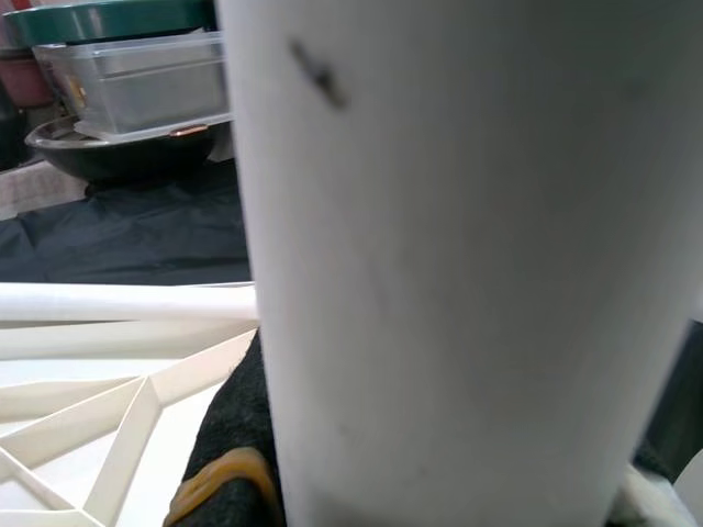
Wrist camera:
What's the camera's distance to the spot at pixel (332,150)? Depth: 0.046 m.
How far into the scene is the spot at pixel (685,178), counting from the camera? Roughly 0.045 m.
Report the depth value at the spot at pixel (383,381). Estimated at 0.054 m.
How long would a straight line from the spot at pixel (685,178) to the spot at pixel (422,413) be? I get 0.039 m.
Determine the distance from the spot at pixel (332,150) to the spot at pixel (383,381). roughly 0.028 m
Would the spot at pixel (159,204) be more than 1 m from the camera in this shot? No
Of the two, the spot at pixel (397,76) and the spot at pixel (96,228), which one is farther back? Looks like the spot at pixel (96,228).
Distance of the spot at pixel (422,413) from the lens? Approximately 0.055 m.
